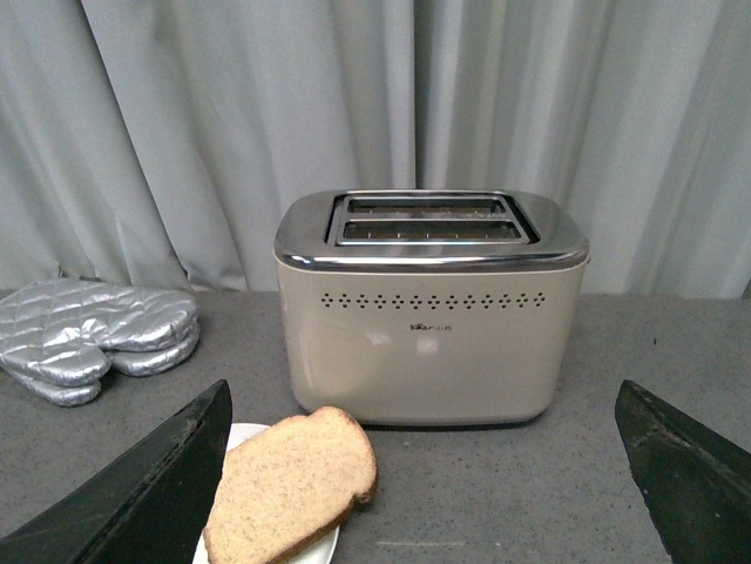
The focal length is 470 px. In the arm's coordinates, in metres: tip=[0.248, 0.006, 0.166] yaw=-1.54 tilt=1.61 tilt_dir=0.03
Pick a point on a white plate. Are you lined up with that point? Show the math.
White plate: pixel (326, 543)
Going straight down, the gripper lands: below the picture
Gap right in the picture ≈ -0.051 m
Gap up in the picture ≈ 0.130 m
Picture right, in the arm's axes = (cos(yaw), sin(yaw)) = (cos(-1.54), sin(-1.54)) = (0.031, -1.000)
Picture up, in the arm's axes = (-sin(yaw), cos(yaw)) = (1.000, 0.031)
Move = gap right * picture right + gap up * picture up = -0.051 * (0.031, -1.000) + 0.130 * (1.000, 0.031) = (0.128, 0.055) m
Target = tip + move = (0.248, 0.006) + (0.128, 0.055) = (0.376, 0.061) m
Length of the move = sqrt(0.128^2 + 0.055^2) = 0.139 m
Lined up (within 0.02 m)? 0.139 >= 0.02, so no
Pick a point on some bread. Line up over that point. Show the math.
Bread: pixel (293, 482)
Going straight down, the gripper lands: below the picture
Gap right in the picture ≈ -0.078 m
Gap up in the picture ≈ 0.166 m
Picture right, in the arm's axes = (cos(yaw), sin(yaw)) = (cos(-1.54), sin(-1.54)) = (0.031, -1.000)
Picture up, in the arm's axes = (-sin(yaw), cos(yaw)) = (1.000, 0.031)
Move = gap right * picture right + gap up * picture up = -0.078 * (0.031, -1.000) + 0.166 * (1.000, 0.031) = (0.164, 0.083) m
Target = tip + move = (0.248, 0.006) + (0.164, 0.083) = (0.412, 0.089) m
Length of the move = sqrt(0.164^2 + 0.083^2) = 0.184 m
Lined up already (within 0.02 m)? 0.184 >= 0.02, so no
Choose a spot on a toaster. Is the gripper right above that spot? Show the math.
Toaster: pixel (428, 300)
Going straight down, the gripper lands: below the picture
Gap right in the picture ≈ 0.027 m
Gap up in the picture ≈ 0.226 m
Picture right, in the arm's axes = (cos(yaw), sin(yaw)) = (cos(-1.54), sin(-1.54)) = (0.031, -1.000)
Picture up, in the arm's axes = (-sin(yaw), cos(yaw)) = (1.000, 0.031)
Move = gap right * picture right + gap up * picture up = 0.027 * (0.031, -1.000) + 0.226 * (1.000, 0.031) = (0.227, -0.020) m
Target = tip + move = (0.248, 0.006) + (0.227, -0.020) = (0.475, -0.014) m
Length of the move = sqrt(0.227^2 + (-0.020)^2) = 0.228 m
Lined up (within 0.02 m)? 0.228 >= 0.02, so no
